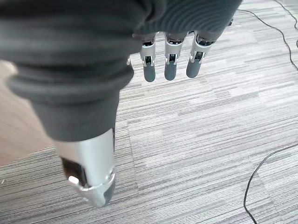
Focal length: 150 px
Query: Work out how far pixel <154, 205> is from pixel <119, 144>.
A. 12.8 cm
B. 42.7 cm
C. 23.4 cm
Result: C
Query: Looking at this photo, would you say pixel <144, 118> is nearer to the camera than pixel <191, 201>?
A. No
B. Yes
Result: A
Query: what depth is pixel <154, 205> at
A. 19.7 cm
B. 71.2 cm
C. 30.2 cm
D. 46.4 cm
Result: D
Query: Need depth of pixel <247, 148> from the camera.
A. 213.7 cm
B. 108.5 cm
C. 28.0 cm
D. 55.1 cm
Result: D
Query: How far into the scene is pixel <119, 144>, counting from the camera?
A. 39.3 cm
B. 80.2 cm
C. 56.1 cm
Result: C
